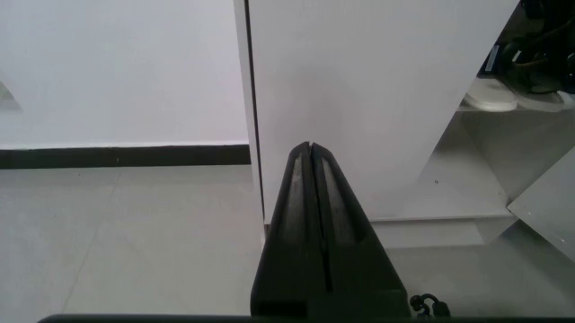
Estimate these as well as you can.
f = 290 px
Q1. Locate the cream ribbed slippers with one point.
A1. Not visible.

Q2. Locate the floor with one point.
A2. x=118, y=242

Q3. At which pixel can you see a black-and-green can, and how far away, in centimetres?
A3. No black-and-green can in view.

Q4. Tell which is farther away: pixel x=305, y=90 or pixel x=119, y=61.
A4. Pixel x=119, y=61.

